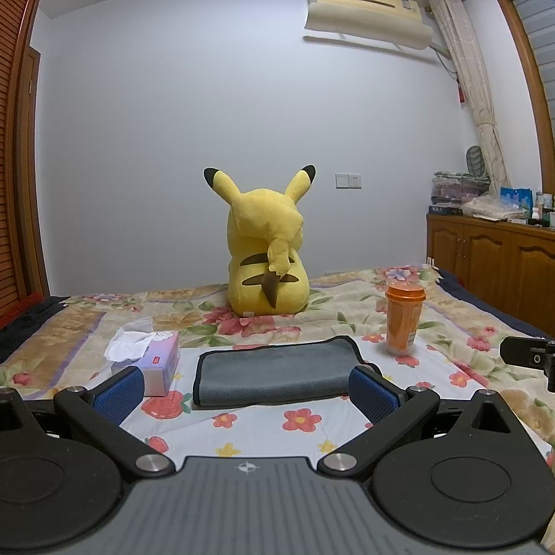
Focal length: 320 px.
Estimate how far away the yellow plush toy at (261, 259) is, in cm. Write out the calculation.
Real size ≈ 35.8 cm
Opposite edges: (260, 188), (263, 314)
Size in the image = √((263 - 260)² + (314 - 188)²) = 126 px
Depth = focal length × real size / size in the image = 320 × 35.8 / 126 = 90.9 cm
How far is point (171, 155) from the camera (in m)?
1.697
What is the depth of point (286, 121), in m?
1.695
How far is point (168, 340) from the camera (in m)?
0.571
